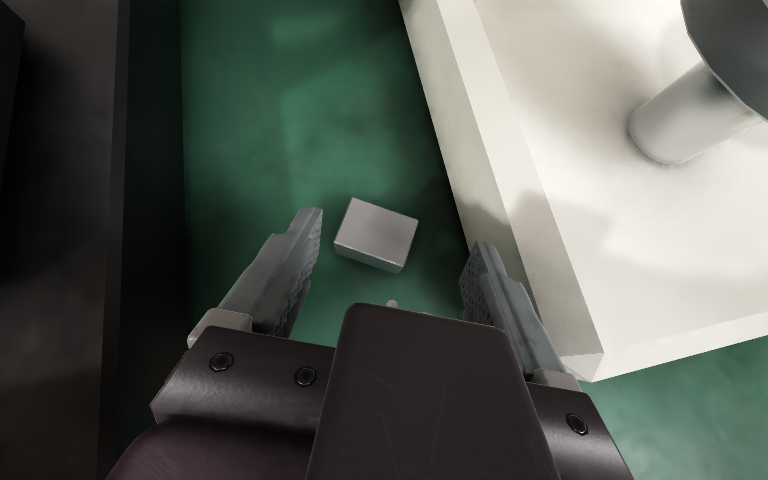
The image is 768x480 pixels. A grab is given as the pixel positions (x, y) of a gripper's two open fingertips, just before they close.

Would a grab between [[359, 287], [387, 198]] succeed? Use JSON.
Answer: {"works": true}

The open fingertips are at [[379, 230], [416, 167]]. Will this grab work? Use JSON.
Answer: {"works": false, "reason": "finger_hits_object"}

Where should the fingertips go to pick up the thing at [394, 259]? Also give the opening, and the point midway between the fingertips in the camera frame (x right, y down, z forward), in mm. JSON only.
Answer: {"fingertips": [[361, 277], [386, 206]], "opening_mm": 59, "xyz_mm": [-7, 0, 226]}

